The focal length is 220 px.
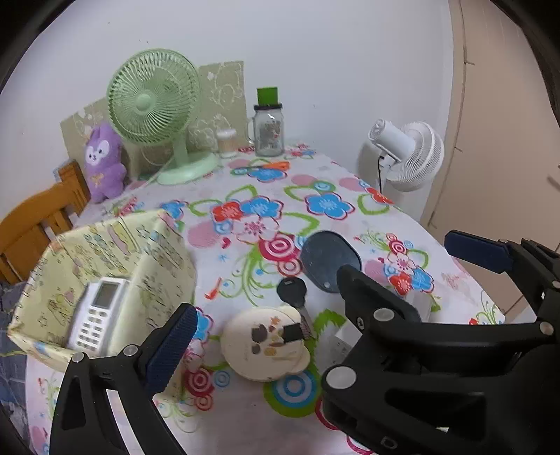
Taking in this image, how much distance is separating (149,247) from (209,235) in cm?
15.8

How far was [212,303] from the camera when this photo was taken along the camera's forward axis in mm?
218

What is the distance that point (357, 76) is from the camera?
0.556m

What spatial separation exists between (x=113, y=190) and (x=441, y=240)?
1577 millimetres

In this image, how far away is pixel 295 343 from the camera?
0.576ft

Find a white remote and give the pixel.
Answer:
(96,315)

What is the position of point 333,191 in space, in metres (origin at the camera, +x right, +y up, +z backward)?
(0.094, 0.097, -0.381)

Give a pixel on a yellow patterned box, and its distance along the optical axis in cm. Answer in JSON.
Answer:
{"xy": [105, 266], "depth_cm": 20.2}

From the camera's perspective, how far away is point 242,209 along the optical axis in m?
0.347

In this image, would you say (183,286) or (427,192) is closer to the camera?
(183,286)

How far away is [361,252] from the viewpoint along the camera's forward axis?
0.265 m

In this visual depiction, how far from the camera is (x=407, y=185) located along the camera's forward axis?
0.634 meters

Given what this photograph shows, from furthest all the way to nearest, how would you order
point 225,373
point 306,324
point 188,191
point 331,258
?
point 188,191 > point 331,258 > point 306,324 > point 225,373

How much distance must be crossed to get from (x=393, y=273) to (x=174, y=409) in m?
0.276

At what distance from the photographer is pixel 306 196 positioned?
372 mm

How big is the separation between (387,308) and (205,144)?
0.656m

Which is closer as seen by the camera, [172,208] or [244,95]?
[172,208]

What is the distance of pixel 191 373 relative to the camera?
6.26 inches

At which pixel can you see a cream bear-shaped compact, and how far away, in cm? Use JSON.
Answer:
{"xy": [268, 345], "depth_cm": 17.5}

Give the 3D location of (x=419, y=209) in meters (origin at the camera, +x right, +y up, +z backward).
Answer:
(0.888, 0.228, -1.173)
